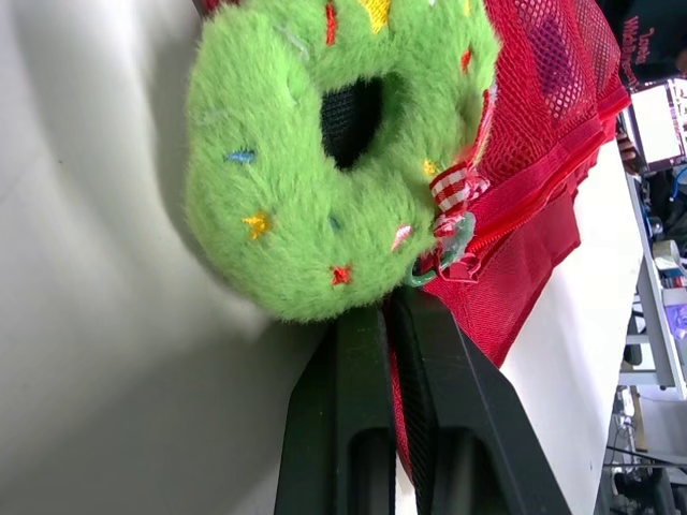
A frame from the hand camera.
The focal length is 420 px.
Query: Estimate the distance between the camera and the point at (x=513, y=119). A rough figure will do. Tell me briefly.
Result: The depth is 4 in.
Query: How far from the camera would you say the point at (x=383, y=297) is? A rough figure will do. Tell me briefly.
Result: 3 in, roughly.
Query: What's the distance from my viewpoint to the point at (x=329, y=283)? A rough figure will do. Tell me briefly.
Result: The depth is 3 in.
